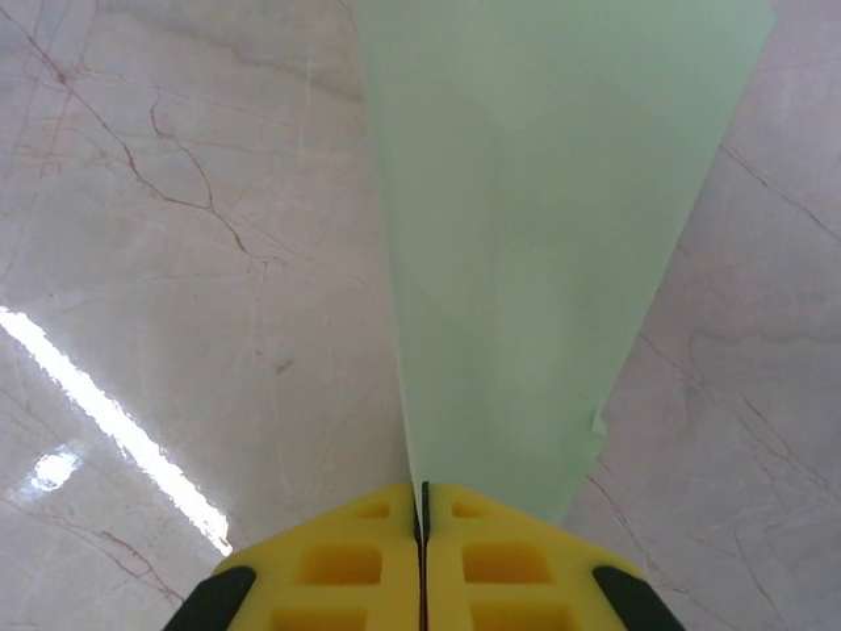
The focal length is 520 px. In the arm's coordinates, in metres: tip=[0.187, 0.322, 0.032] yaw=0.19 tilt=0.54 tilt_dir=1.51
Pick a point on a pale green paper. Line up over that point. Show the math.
Pale green paper: pixel (547, 130)
Where the gripper would land: (407, 482)
Gap right in the picture ≈ 0.033 m
Gap up in the picture ≈ 0.079 m
Picture right, in the arm's axes = (cos(yaw), sin(yaw)) = (cos(0.19), sin(0.19)) = (0.982, 0.189)
Picture up, in the arm's axes = (-sin(yaw), cos(yaw)) = (-0.189, 0.982)
Move = gap right · picture right + gap up · picture up = 0.033 · (0.982, 0.189) + 0.079 · (-0.189, 0.982) = (0.017, 0.084) m
Goal = tip + move = (0.187, 0.322) + (0.017, 0.084) = (0.204, 0.406) m
Length of the move = √(0.017² + 0.084²) = 0.086 m
Lined up before moving (within 0.02 m)? 0.086 ≥ 0.02, so no
